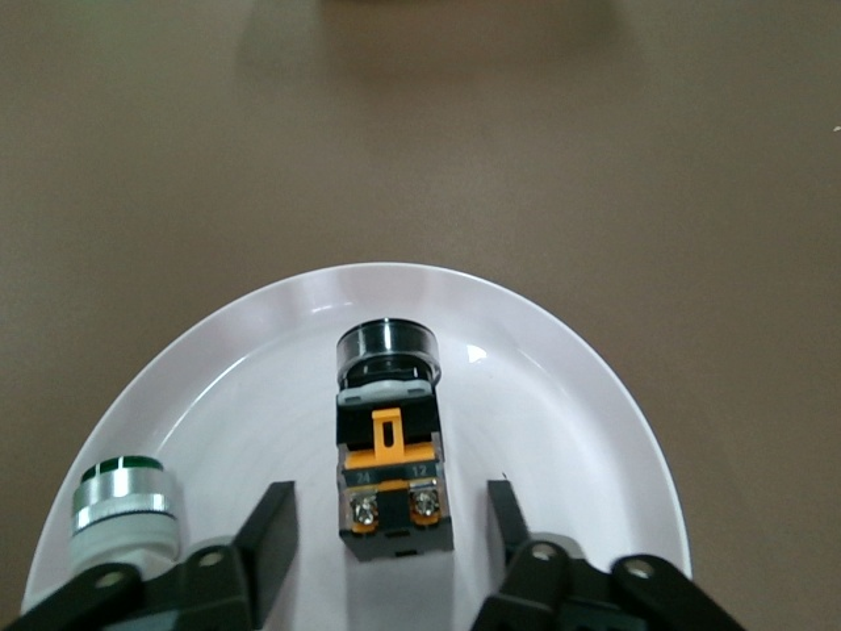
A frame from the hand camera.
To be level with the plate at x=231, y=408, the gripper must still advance 26 millimeters.
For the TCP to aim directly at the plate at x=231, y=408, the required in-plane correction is 59 millimeters to the left and 24 millimeters up.
